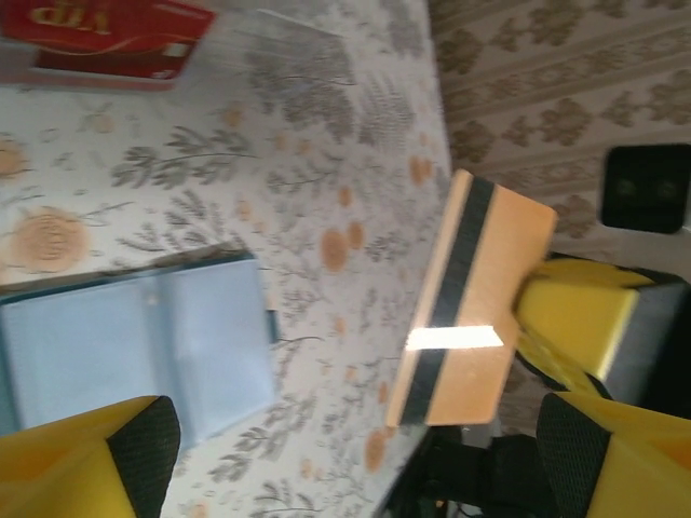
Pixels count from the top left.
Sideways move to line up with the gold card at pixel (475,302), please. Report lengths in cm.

right: 4.1cm

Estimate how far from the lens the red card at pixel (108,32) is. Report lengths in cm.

18.0cm

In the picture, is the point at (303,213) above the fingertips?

yes

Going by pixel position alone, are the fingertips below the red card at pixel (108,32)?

yes

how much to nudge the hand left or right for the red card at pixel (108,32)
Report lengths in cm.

left: 10.6cm

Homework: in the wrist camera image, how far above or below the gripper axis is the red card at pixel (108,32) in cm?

up: 8.2cm

